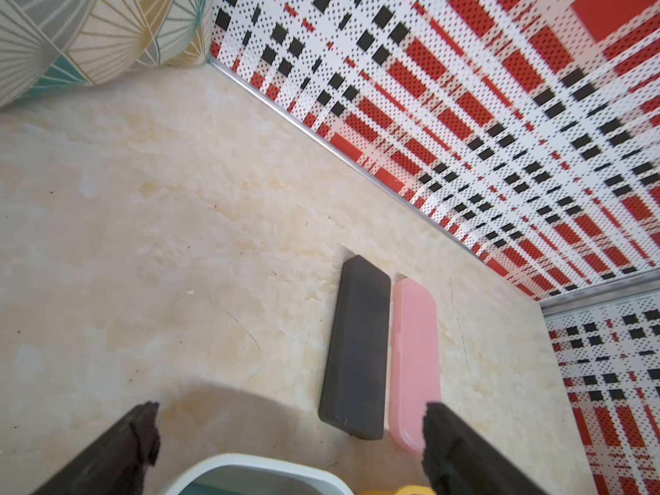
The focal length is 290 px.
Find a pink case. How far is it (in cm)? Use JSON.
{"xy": [413, 375], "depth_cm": 37.0}
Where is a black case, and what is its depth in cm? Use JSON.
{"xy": [350, 409], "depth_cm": 29.0}
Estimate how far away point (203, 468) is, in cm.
17.4
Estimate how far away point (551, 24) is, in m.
0.360
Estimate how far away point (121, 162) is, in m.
0.291
